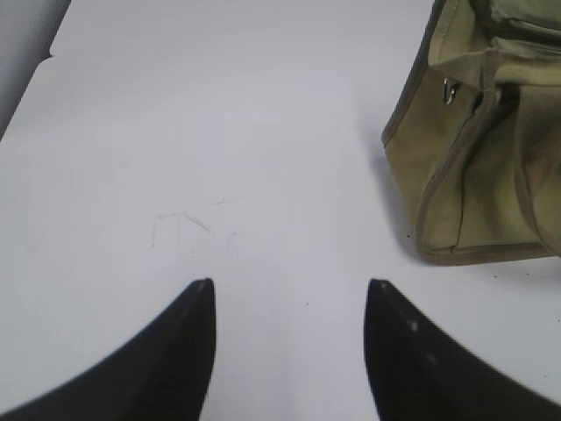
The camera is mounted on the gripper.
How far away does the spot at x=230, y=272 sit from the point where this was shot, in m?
0.385
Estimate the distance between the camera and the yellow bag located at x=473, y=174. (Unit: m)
0.323
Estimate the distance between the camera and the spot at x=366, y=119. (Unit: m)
0.502
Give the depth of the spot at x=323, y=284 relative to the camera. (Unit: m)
0.371
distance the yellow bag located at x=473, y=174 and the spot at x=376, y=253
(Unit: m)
0.109
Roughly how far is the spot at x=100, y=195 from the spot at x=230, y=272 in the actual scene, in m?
0.173
